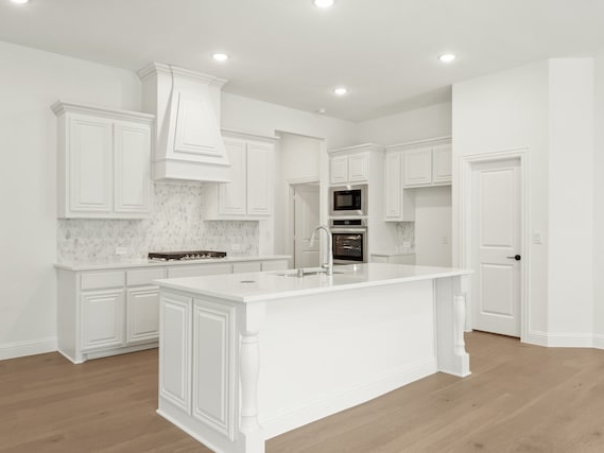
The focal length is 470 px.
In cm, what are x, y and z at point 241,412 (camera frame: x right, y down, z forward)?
(-31, 96, 240)

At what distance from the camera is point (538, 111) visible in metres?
4.87

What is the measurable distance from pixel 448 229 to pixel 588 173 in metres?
2.00

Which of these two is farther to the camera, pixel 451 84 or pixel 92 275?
pixel 451 84

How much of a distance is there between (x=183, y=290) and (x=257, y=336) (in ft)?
1.95

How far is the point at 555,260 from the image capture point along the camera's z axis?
480 centimetres

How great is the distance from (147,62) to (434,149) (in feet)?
12.1

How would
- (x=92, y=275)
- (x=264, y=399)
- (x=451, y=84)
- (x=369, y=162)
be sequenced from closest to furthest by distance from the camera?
(x=264, y=399)
(x=92, y=275)
(x=451, y=84)
(x=369, y=162)

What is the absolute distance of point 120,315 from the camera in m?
4.35

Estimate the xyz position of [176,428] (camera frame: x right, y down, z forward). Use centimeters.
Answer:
(-75, 120, 277)

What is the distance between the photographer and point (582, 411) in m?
3.10

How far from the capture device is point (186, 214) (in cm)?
547

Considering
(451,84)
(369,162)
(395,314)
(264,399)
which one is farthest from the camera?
(369,162)

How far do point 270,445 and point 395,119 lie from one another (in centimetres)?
555

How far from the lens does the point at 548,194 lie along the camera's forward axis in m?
4.81

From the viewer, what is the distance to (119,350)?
175 inches

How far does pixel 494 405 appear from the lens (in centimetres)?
317

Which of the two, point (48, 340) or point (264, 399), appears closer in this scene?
point (264, 399)

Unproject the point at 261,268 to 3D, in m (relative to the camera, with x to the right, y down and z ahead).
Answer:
(-0.48, 0.50, 5.50)

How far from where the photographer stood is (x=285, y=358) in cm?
281

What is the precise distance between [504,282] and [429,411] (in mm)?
2654

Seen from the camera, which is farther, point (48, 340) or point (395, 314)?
point (48, 340)

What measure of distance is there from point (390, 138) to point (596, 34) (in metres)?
3.23
